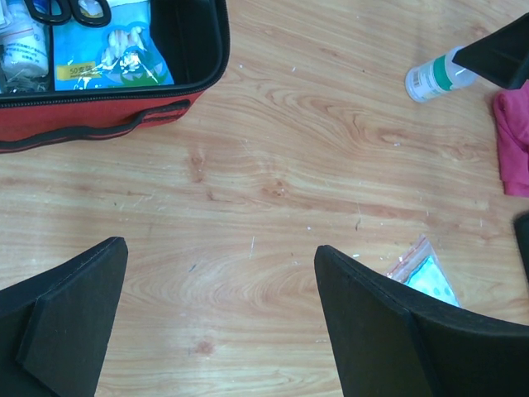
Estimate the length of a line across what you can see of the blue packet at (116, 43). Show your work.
Physical span ≈ 7.8 cm
Edge pixels: (54, 47), (153, 42)
Span in pixels = √((153 − 54)² + (47 − 42)²) = 99 px
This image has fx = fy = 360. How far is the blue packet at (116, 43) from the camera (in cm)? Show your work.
Depth = focal length × physical span / span in pixels = 360 × 7.8 / 99 = 28.4 cm
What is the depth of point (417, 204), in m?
0.445
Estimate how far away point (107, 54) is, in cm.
28.5
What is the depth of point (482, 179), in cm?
49.7
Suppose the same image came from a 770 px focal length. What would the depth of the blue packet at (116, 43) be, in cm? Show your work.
Depth = focal length × physical span / span in pixels = 770 × 7.8 / 99 = 60.7 cm
